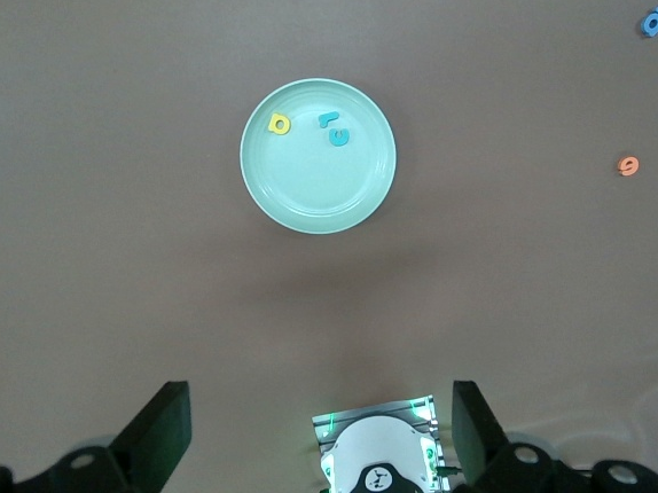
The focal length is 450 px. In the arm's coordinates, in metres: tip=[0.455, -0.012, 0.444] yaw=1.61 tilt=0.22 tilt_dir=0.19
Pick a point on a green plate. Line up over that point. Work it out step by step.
Green plate: at (318, 177)
Spot straight below the gripper: (331, 167)
Error right in the picture ≈ -0.017 m
Error up in the picture ≈ -0.011 m
Picture right, in the arm's axes = (cos(yaw), sin(yaw)) = (cos(1.61), sin(1.61)) = (-0.039, 0.999)
Picture up, in the arm's axes = (-sin(yaw), cos(yaw)) = (-0.999, -0.039)
Move = error right * picture right + error up * picture up = -0.017 * (-0.039, 0.999) + (-0.011) * (-0.999, -0.039) = (0.012, -0.017) m
Goal = tip + move = (0.455, -0.012) + (0.012, -0.017) = (0.467, -0.029) m
Length of the move = sqrt(0.012^2 + (-0.017)^2) = 0.021 m
Lined up before the move (within 0.02 m)? 0.021 >= 0.02, so no
